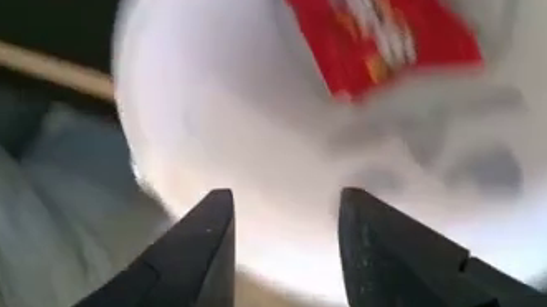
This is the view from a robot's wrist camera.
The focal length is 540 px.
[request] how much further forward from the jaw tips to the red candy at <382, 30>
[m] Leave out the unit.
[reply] 0.161
